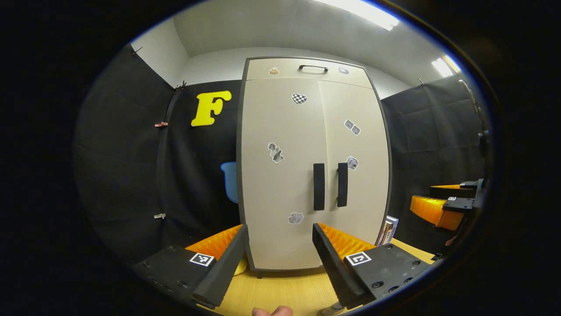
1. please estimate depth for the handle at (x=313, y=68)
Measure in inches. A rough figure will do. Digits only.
19
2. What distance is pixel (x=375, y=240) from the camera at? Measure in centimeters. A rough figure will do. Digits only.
41
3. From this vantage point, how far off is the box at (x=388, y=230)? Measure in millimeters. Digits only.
480
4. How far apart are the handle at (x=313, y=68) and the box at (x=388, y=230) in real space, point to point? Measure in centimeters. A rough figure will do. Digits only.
97
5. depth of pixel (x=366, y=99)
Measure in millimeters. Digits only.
461
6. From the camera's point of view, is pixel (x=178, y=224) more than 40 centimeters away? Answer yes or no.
Yes
